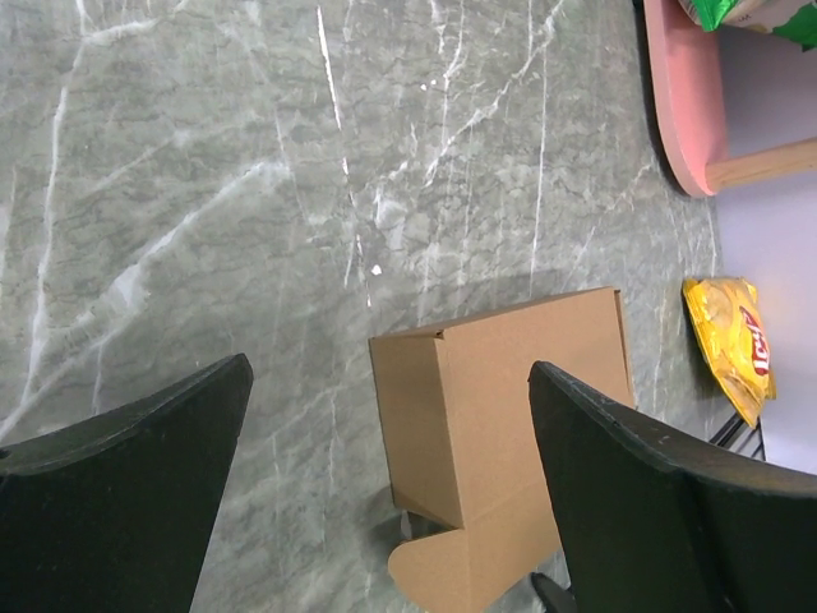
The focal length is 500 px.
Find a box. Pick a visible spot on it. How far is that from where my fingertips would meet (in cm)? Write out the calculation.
Where the fingertips would meet: pixel (386, 369), depth ≈ 14.9 cm
Box: pixel (449, 379), depth ≈ 22.9 cm
Forward = object depth - fingertip depth = 22.9 - 14.9 = 8.0 cm
Right of the fingertips ≈ 2.6 cm
Down from the fingertips ≈ 1.4 cm
Total distance = sqrt(forward^2 + right^2 + down^2) = sqrt(8.0^2 + 2.6^2 + 1.4^2) = 8.5 cm
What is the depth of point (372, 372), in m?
0.264
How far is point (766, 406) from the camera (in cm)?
70.1
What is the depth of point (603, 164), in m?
0.450
